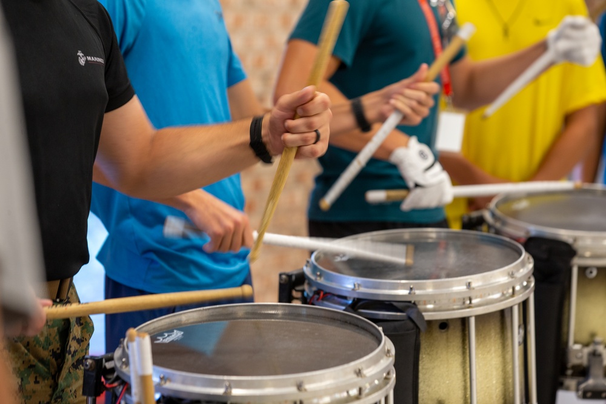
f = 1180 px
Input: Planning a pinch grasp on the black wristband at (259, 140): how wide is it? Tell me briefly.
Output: About 0.02 m.
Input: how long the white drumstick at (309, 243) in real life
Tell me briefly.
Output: It's about 0.39 m long.
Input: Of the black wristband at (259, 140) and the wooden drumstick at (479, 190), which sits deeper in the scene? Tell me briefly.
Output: It's the wooden drumstick.
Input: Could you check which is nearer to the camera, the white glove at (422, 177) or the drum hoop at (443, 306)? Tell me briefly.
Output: The drum hoop.
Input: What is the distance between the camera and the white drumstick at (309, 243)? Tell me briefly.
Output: Estimated at 1.81 m.
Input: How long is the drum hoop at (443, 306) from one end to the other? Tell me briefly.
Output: My estimate is 0.32 m.
